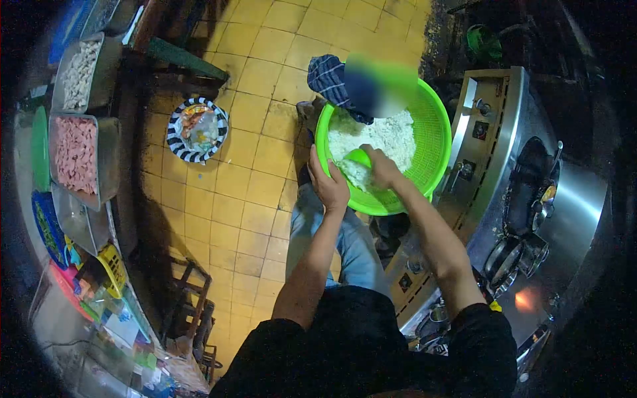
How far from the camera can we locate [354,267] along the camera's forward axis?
0.642 meters

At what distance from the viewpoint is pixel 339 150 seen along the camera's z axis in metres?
0.584

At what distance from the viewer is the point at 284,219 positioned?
1231mm

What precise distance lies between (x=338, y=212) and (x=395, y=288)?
0.696 m

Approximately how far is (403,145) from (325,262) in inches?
16.67

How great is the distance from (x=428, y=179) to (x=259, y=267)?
4.000 ft

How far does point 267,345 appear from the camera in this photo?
282 mm

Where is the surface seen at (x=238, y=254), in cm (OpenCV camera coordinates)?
(-51.4, 39.2, 128.7)

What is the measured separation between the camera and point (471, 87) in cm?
58.3

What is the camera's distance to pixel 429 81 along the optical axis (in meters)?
0.924

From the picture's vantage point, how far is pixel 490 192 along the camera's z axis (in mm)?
482

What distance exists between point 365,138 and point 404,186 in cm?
24.9

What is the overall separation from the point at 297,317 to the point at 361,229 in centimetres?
59.6

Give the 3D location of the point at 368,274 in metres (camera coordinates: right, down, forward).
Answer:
(0.169, 0.244, 0.589)

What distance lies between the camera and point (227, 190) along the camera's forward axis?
1110 mm

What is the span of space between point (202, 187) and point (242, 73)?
2.266 feet

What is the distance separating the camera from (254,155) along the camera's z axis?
105.6 cm

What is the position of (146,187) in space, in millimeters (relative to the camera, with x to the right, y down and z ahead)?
(-1082, -58, 980)
